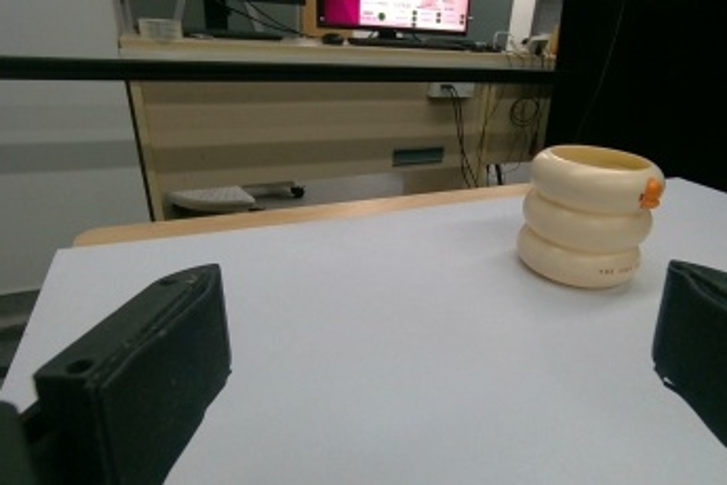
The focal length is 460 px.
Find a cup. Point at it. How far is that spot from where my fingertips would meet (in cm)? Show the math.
Where the fingertips would meet: pixel (431, 283), depth ≈ 11.4 cm
Cup: pixel (591, 216), depth ≈ 34.5 cm
Ahead = object depth - fingertip depth = 34.5 - 11.4 = 23.1 cm
Right of the fingertips ≈ 14.0 cm
Down from the fingertips ≈ -3.6 cm
Straight-line distance = sqrt(ahead^2 + right^2 + down^2) = sqrt(23.1^2 + 14.0^2 + (-3.6)^2) = 27.3 cm
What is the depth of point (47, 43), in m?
1.104
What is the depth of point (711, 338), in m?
0.077
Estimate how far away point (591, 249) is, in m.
0.354
